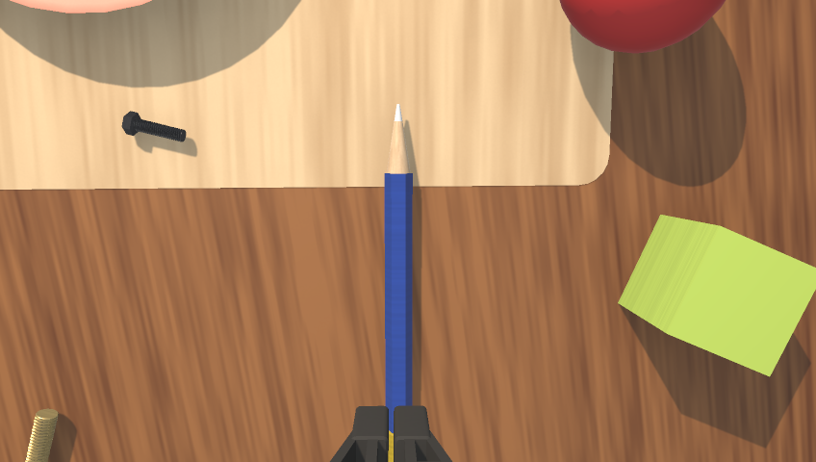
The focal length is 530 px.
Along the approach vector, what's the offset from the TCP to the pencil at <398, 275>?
9.1 cm or so.
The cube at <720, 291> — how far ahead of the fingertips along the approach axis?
6.1 cm ahead.
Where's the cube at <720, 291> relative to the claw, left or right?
Should be right.
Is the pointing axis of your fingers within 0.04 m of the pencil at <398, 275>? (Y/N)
Y
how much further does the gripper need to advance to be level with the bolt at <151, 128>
9.3 cm.
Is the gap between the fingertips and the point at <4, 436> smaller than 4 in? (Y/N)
N
